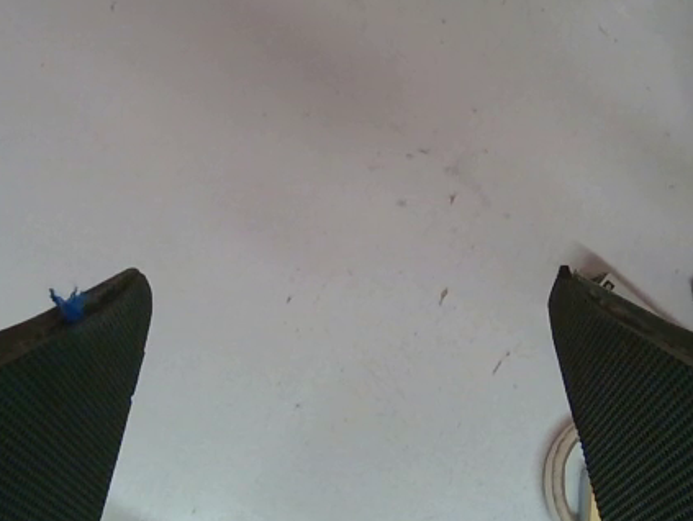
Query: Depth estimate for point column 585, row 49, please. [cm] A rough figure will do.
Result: 45
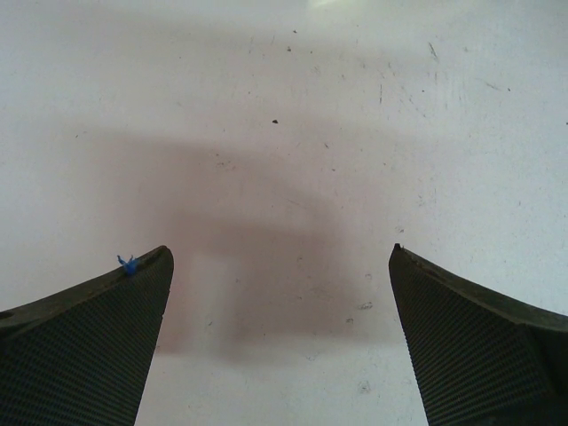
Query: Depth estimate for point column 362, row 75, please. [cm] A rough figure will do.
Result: 23
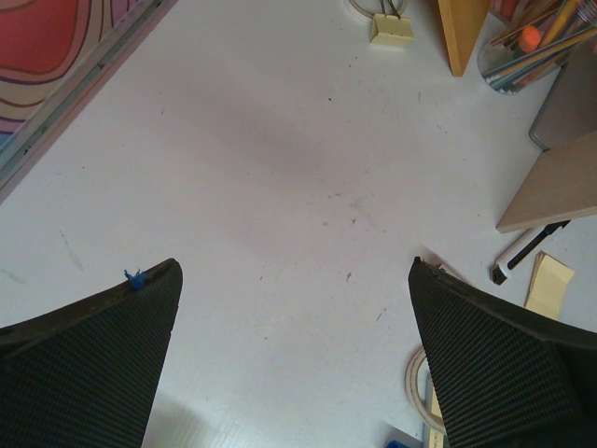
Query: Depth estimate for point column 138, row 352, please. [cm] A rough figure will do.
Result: 11
